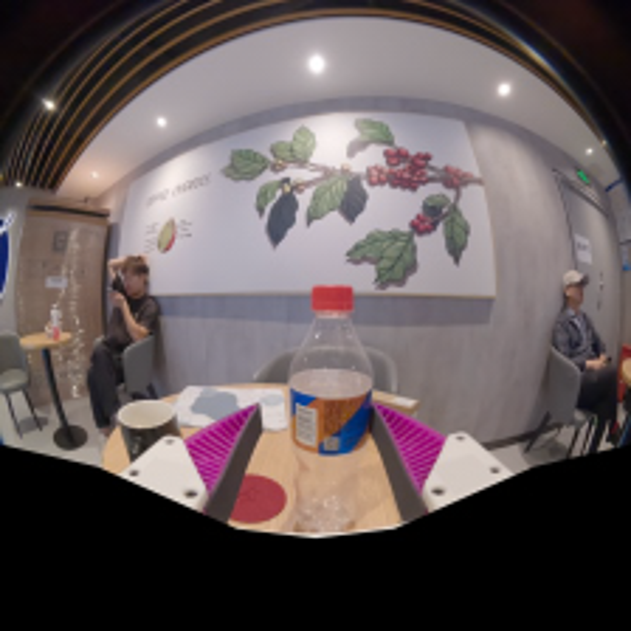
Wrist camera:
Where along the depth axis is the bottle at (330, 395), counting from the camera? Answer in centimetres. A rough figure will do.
I'd estimate 16 cm.
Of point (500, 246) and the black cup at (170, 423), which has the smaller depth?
The nearer one is the black cup at (170, 423).
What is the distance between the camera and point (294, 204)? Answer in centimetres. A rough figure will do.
Depth: 133 cm.
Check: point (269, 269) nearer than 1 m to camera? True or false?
False
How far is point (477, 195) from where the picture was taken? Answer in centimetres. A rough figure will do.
Looks like 108 cm.
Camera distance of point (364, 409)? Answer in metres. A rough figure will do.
0.16 m or so.
